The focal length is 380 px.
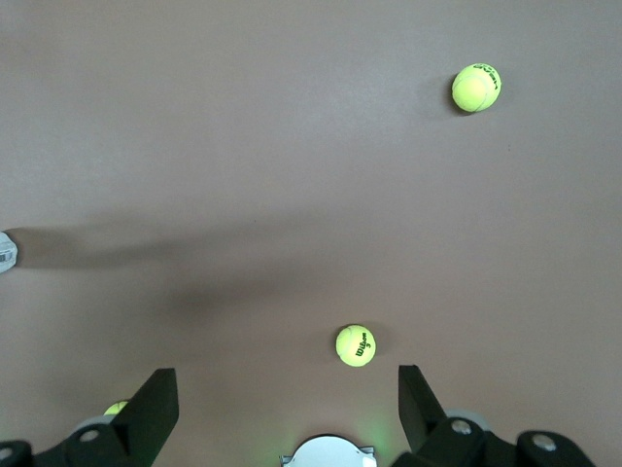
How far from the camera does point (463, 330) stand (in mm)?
675

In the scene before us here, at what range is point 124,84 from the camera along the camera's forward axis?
0.597 m

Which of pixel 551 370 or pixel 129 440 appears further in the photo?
pixel 551 370

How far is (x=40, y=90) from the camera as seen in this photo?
603 millimetres

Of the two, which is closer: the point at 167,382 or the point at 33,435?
the point at 167,382

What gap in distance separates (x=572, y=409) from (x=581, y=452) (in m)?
0.796

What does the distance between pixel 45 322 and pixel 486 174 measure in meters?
0.830

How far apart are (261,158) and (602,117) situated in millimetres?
543

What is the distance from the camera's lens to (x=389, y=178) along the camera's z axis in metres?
0.619

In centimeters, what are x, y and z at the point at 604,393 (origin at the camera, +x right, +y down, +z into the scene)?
(54.2, 29.5, 69.5)

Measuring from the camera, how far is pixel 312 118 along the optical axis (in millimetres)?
601

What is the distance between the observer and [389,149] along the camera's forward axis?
0.609 m

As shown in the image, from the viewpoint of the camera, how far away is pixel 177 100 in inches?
23.66

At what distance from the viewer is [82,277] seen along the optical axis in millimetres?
673

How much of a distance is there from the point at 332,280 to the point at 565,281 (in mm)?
405

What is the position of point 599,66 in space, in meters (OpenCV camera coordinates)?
(0.438, -0.258, 0.571)

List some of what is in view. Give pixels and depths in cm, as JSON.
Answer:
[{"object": "ball", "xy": [355, 345], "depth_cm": 62.6}]

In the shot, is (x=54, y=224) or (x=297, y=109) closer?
(x=297, y=109)
